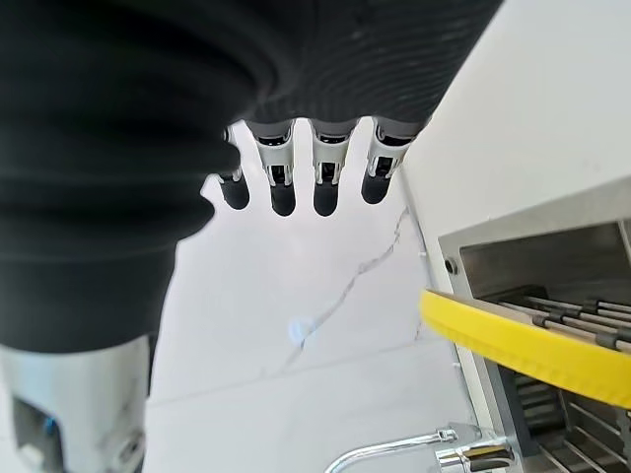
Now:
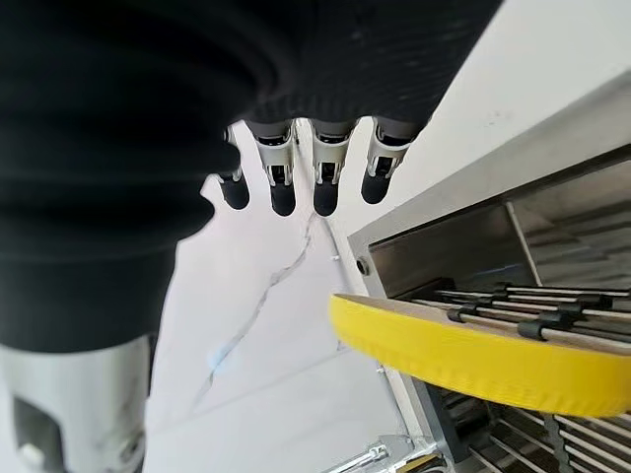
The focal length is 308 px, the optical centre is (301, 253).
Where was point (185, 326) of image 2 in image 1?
[284, 299]
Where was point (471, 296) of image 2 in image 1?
[560, 306]
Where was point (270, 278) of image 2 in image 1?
[358, 267]
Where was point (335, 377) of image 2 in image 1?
[411, 364]
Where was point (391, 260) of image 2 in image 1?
[481, 263]
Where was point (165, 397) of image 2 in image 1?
[264, 354]
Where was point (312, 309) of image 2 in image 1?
[394, 300]
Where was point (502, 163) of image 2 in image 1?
[593, 200]
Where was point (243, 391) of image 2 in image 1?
[326, 360]
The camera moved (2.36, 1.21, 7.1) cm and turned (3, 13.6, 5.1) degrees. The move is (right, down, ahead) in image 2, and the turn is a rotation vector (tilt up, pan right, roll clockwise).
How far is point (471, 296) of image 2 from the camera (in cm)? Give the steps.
Match in image 1: (560, 306)
Lens distortion: small
Corrected for the turn = (560, 306) rotated by (-3, -13.6, -5.1) degrees = (459, 297)
Disparity in x = 459 - 471 = -12 px
Pixels from centre = 459 - 301 = 158 px
Depth = (focal length * move right - pixels from centre * move ahead) / disparity = (308 * 2.36 - 158 * 7.1) / (-12) = (726.88 - 1121.8) / (-12) = -394.92 / (-12) = 32.9 cm
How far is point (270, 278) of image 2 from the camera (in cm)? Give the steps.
Match in image 1: (358, 267)
Lens distortion: small
Corrected for the turn = (358, 267) rotated by (-3, -13.6, -5.1) degrees = (286, 281)
Disparity in x = 286 - 270 = 16 px
Pixels from centre = 286 - 301 = -15 px
Depth = (focal length * move right - pixels from centre * move ahead) / disparity = (308 * 2.36 - (-15) * 7.1) / 16 = (726.88 - (-106.5)) / 16 = 833.38 / 16 = 52.1 cm
